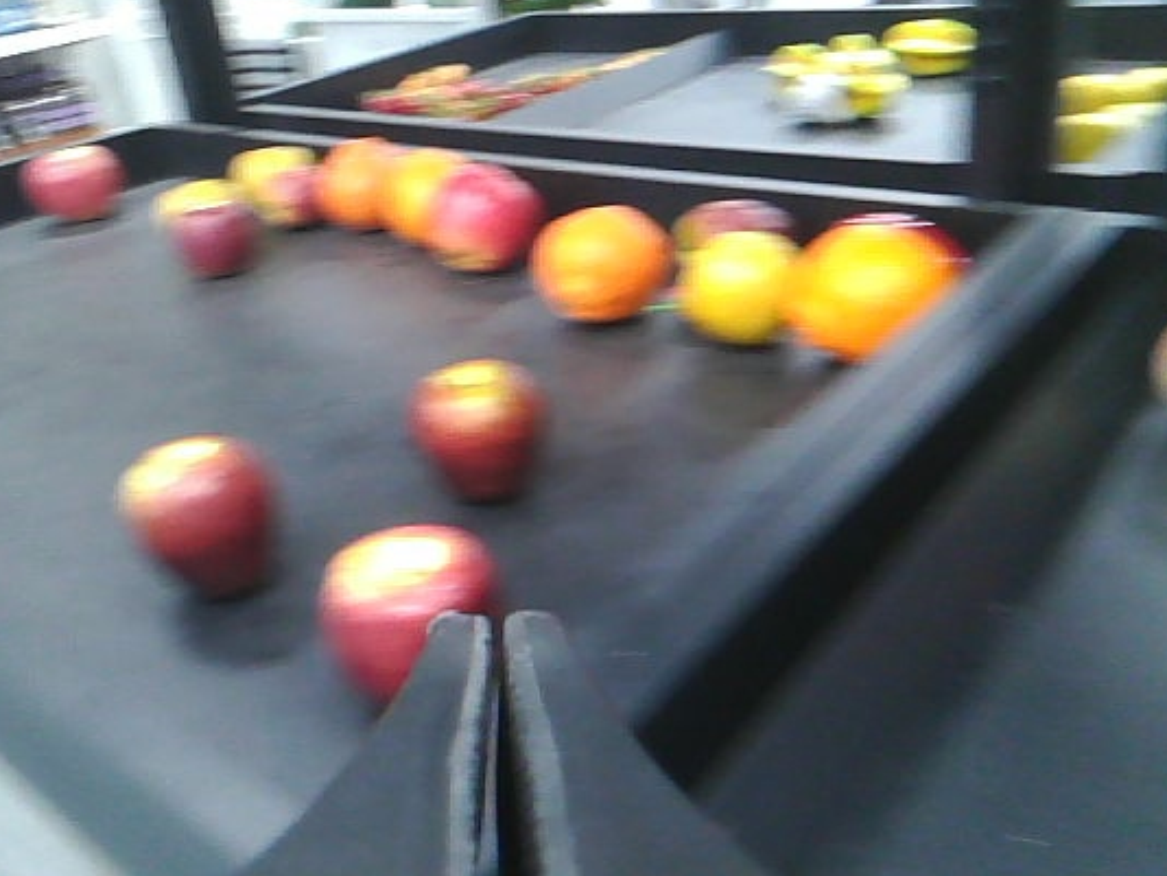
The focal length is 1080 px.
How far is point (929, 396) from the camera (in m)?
0.557
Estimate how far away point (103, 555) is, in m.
0.641
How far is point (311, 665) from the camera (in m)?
0.528
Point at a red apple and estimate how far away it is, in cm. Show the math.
Location: (398, 577)
Opposite edges: (333, 649), (473, 538)
Span in pixels = sqrt((473 - 333)^2 + (649 - 538)^2) = 179 px
Real span ≈ 7.8 cm
Distance from the camera = focal length * real span / span in pixels = 1080 * 7.8 / 179 = 47.1 cm
